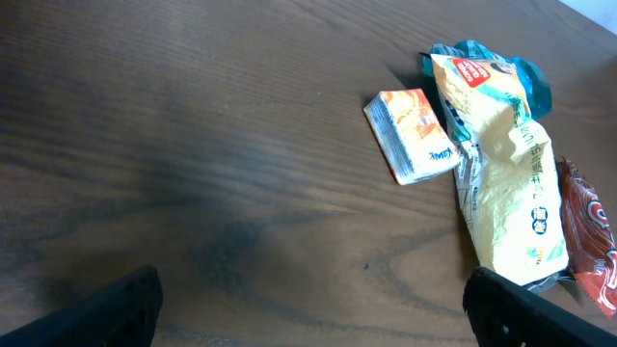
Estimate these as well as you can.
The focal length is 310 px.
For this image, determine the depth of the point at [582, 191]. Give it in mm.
Approx. 329 mm.
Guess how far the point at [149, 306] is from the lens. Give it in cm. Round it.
Approx. 9 cm.
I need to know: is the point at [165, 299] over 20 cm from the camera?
No.
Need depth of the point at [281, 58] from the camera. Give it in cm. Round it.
Approx. 24 cm.
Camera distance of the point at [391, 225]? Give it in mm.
Approx. 228 mm.
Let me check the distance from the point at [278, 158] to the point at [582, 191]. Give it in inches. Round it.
Approx. 13 in.
